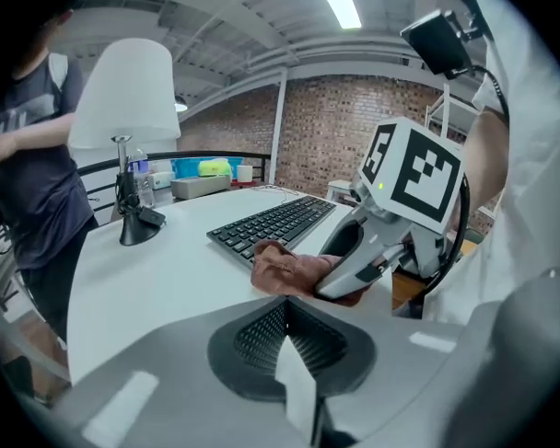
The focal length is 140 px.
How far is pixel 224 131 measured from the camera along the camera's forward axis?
2.91 meters

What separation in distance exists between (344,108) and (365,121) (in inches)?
13.99

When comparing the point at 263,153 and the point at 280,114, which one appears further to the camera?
the point at 263,153

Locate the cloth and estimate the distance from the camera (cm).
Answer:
(285, 268), 15.0 cm

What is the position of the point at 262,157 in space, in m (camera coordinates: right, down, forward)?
(-0.309, -1.124, 2.229)

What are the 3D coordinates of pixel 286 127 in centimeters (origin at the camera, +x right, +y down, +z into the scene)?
(10.3, -161.9, 206.3)

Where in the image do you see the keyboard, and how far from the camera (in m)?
[272, 223], 0.289 m

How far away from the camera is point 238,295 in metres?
0.15

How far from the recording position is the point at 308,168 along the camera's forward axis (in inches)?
82.27

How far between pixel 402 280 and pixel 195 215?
5.908 ft

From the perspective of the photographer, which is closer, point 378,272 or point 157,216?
point 378,272

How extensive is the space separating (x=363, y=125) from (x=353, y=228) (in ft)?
6.98

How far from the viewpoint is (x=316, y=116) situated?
69.39 inches

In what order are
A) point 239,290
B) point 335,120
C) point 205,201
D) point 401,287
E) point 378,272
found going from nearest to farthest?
1. point 378,272
2. point 239,290
3. point 205,201
4. point 401,287
5. point 335,120

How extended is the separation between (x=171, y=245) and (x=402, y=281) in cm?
179.0

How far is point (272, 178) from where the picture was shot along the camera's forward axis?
2.44m

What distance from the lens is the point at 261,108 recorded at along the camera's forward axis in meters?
2.23

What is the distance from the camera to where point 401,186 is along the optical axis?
0.219 ft

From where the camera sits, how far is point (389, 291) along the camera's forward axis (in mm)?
166
